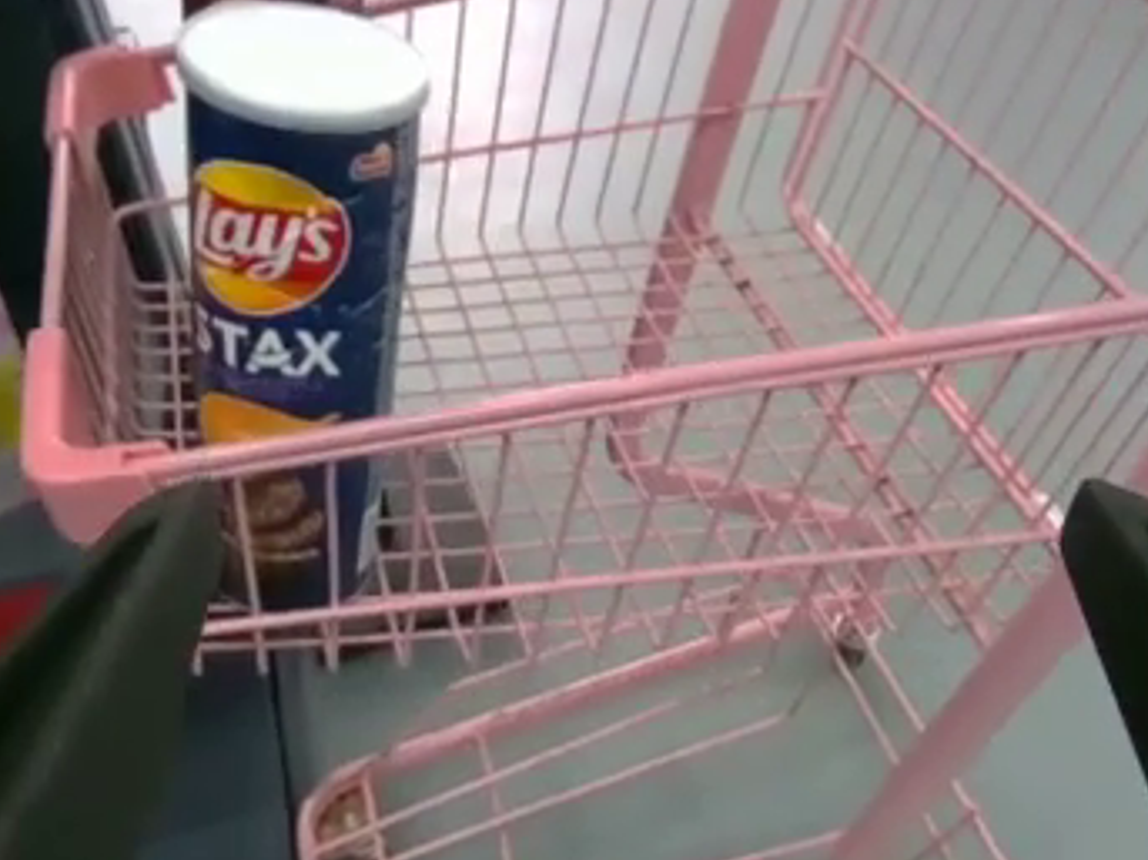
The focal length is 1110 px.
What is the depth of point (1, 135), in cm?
68.7
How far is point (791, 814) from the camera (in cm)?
100.0
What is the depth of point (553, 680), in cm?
112.5
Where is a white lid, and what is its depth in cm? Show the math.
Location: (306, 68)
Endpoints: (175, 48), (430, 85)
Apparent size = sqrt((430 - 175)^2 + (85 - 48)^2) = 258 px
Actual size: about 6.6 cm
Depth = focal length * actual size / apparent size = 1110 * 6.6 / 258 = 28.4 cm
